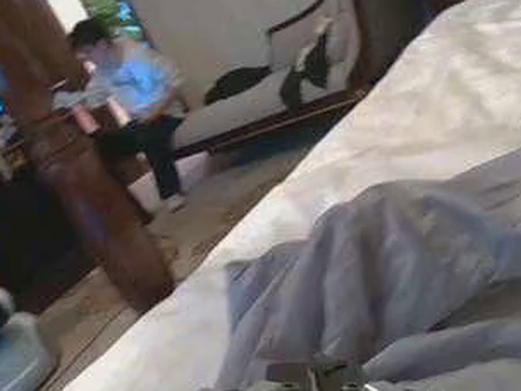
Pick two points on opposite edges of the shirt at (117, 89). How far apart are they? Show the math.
Physical size ~ 39.2 cm
Edges: (96, 66), (142, 117)
Size in the image = sqrt((142 - 96)**2 + (117 - 66)**2) = 69 px
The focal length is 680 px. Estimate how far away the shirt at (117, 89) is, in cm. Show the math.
Depth = focal length * physical size / size in the image = 680 * 39.2 / 69 = 386.3 cm
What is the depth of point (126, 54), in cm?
395.0
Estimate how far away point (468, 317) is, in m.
0.489
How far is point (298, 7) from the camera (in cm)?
406.2
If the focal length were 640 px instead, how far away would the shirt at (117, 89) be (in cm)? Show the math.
Depth = focal length * physical size / size in the image = 640 * 39.2 / 69 = 363.6 cm
